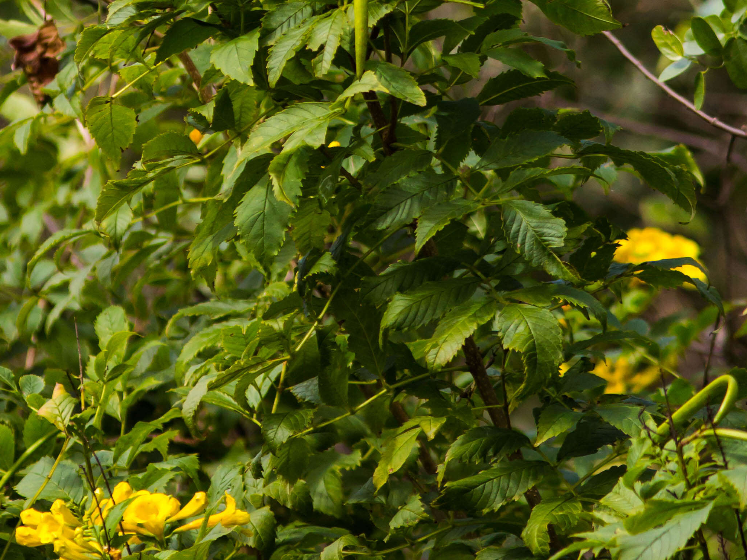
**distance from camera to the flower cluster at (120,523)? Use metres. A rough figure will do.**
About 1.36 metres.

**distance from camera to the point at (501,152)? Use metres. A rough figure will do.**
About 1.37 metres.

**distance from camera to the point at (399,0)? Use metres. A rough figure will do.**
About 1.39 metres.

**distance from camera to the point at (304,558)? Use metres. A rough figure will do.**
About 1.44 metres.

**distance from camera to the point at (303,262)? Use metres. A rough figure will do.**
About 1.42 metres.

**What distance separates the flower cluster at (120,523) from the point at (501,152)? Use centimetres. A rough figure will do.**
About 31 centimetres.

